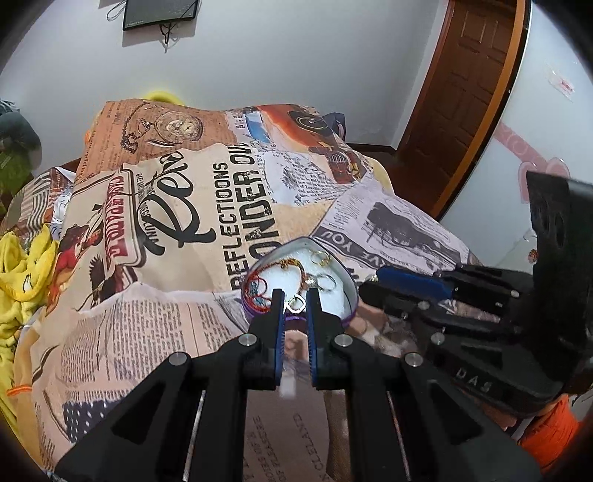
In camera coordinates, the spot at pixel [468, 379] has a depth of 6 cm.
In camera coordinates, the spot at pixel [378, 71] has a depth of 134 cm.
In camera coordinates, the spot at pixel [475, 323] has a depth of 9 cm.
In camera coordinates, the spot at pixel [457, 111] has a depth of 128 cm.
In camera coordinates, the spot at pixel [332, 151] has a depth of 57 cm.
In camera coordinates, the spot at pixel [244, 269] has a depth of 23 cm.
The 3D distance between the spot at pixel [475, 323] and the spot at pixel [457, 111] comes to 201 cm.
